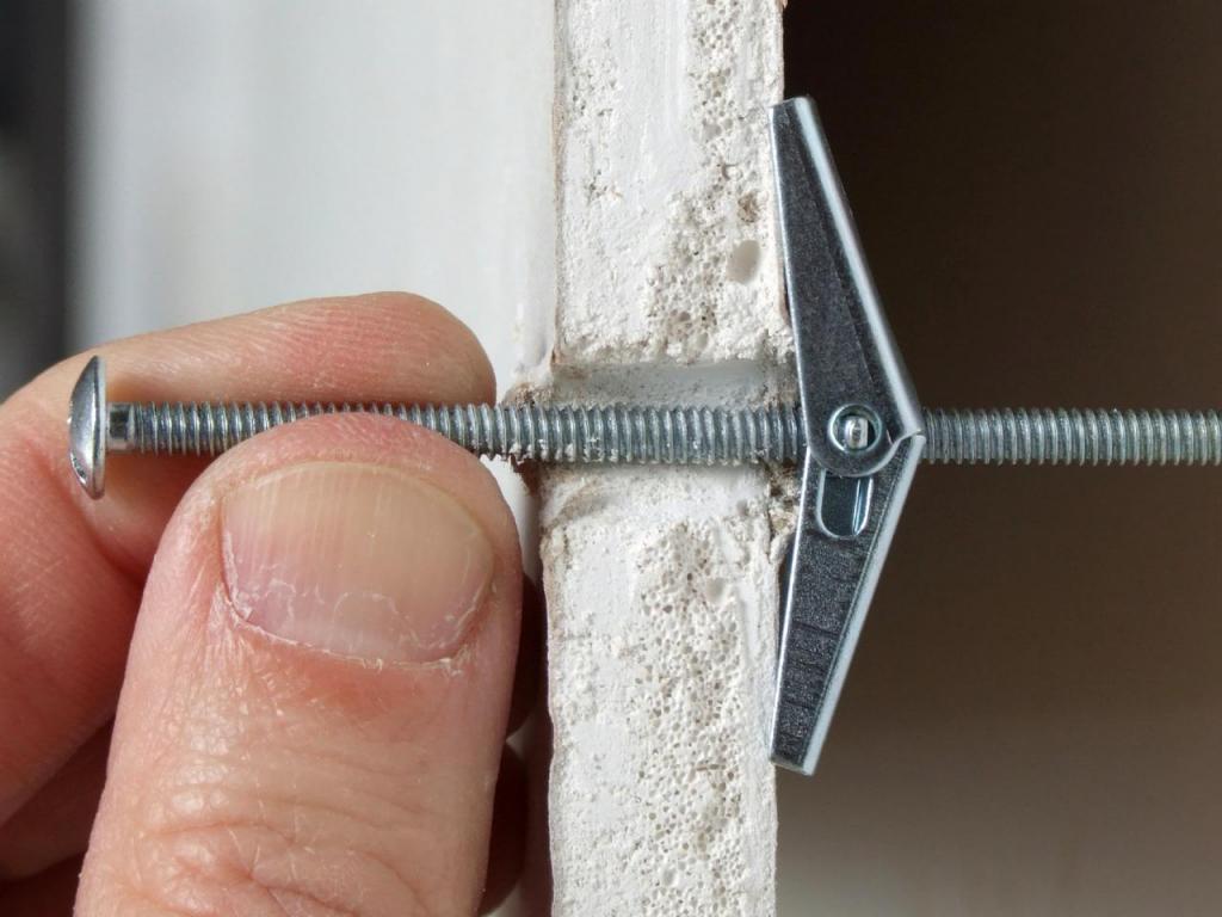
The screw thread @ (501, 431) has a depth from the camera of 9.3cm.
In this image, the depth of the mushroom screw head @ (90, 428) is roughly 9.2cm.
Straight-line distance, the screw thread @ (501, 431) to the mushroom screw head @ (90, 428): 2.3cm.
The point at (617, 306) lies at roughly 9.0cm from the camera.
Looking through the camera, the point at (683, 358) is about 9.2cm away.
